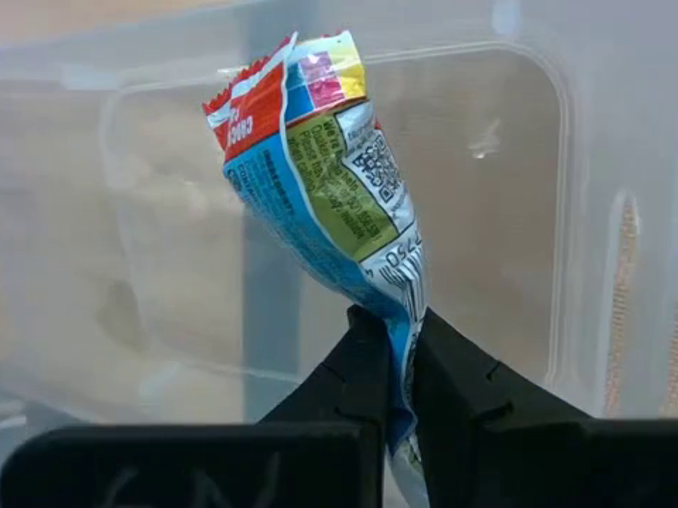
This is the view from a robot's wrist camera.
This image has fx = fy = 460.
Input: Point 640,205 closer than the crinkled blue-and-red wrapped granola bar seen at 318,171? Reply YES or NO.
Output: NO
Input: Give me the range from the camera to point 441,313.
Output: That's 15.4 cm.
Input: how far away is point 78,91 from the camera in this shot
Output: Depth: 19.3 cm.
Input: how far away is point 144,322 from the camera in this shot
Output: Close to 21.6 cm.
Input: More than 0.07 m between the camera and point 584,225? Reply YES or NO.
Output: YES
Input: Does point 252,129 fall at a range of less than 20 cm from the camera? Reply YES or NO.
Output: YES
